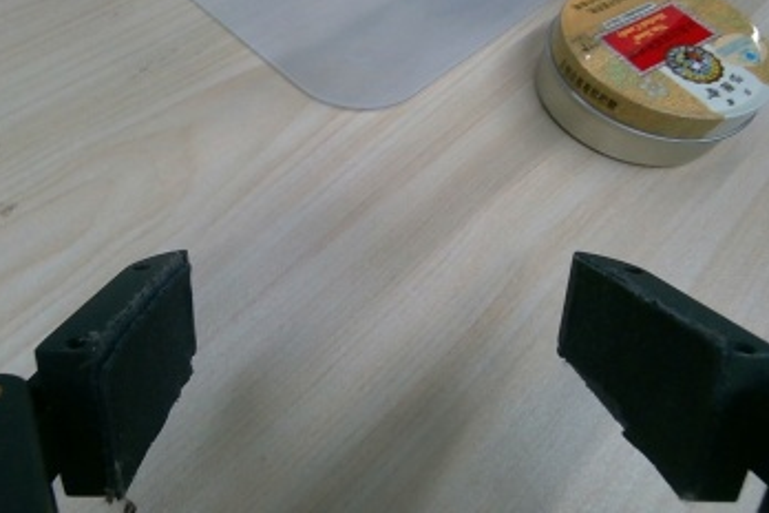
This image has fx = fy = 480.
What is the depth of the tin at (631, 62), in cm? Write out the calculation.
Physical size: about 6.6 cm
Opposite edges: (550, 26), (752, 116)
Size in the image = sqrt((752 - 550)^2 + (116 - 26)^2) = 221 px
Depth = focal length * physical size / size in the image = 480 * 6.6 / 221 = 14.3 cm
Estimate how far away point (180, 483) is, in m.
0.11
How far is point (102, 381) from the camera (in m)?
0.06
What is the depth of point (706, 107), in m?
0.14
